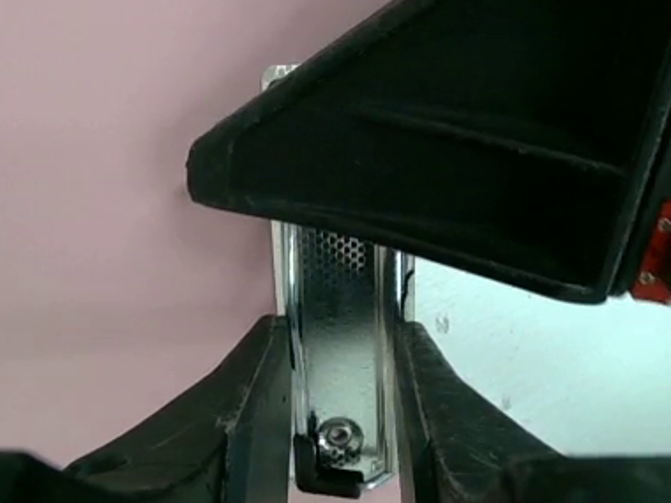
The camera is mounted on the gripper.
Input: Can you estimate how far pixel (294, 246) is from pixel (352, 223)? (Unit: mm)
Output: Close to 22 millimeters.
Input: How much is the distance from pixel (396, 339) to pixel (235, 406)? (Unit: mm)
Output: My estimate is 50 millimeters.
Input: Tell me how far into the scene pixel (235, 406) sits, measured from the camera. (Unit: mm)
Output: Maybe 95 millimeters.
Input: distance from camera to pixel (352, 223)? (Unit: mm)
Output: Around 131 millimeters.
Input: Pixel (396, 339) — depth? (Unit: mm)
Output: That's 138 millimeters.
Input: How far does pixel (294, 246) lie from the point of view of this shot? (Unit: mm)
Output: Estimated at 149 millimeters.
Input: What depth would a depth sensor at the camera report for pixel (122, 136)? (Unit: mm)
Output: Its depth is about 157 millimeters.
